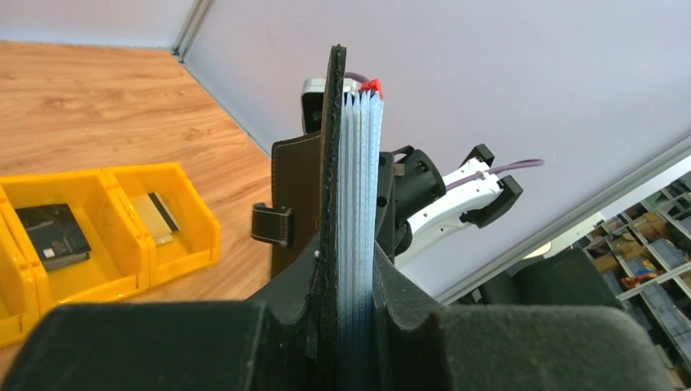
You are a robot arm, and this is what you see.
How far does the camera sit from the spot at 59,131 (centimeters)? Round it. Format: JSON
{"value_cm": 58}
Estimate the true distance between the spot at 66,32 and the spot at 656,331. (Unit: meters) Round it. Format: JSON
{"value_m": 5.48}
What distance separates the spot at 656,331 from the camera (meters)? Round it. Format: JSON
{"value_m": 3.94}
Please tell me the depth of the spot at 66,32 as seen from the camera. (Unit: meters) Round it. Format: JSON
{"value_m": 0.70}
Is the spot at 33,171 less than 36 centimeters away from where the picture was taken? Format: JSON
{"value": false}
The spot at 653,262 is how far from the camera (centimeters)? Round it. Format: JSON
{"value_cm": 468}
